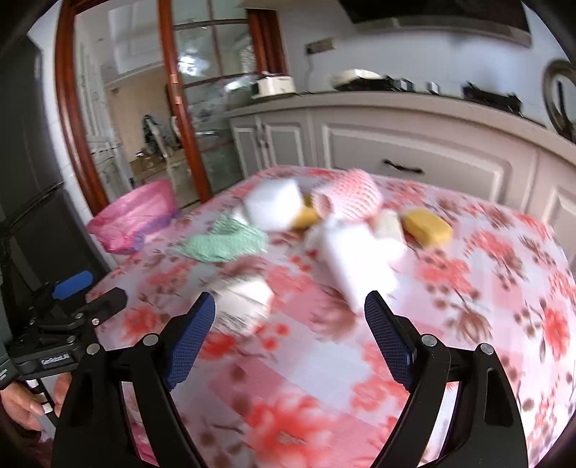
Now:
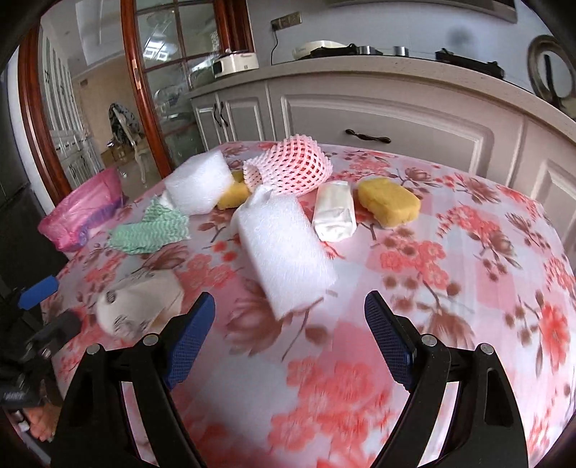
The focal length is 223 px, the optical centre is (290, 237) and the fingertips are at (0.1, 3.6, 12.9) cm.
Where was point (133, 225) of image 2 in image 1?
[210, 236]
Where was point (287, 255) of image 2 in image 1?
[363, 268]
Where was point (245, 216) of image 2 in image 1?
[328, 237]
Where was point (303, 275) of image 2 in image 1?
[374, 283]
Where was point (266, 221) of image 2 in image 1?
[345, 242]
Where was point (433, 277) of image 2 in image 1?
[461, 286]
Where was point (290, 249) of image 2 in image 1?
[365, 263]
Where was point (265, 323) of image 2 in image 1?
[342, 317]
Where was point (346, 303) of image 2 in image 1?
[401, 304]
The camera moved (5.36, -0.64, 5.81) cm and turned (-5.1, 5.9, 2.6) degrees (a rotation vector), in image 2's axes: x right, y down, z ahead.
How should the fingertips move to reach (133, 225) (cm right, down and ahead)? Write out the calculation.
Same point in image 1: (210, 236)
Lens distortion: too large to triangulate
Depth ≈ 22.1 cm
Right of the camera ≈ -19.1 cm
Down from the camera ≈ -1.5 cm
Offset = (right, down, depth) - fingertips = (-19.1, -1.5, 22.1) - (0.1, 3.6, 12.9) = (-19.2, -5.1, 9.2) cm
Between the fingers? no
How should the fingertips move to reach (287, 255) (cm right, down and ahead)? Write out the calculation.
Same point in image 1: (363, 268)
Lens distortion: too large to triangulate
Depth ≈ 15.8 cm
Right of the camera = (x - centre x) × depth / focal length = (287 - 290) × 15.8 / 223 = -0.2 cm
Down from the camera = (y - centre y) × depth / focal length = (255 - 237) × 15.8 / 223 = 1.3 cm
Offset = (right, down, depth) - fingertips = (-0.2, 1.3, 15.8) - (0.1, 3.6, 12.9) = (-0.3, -2.3, 2.9) cm
Between the fingers? no
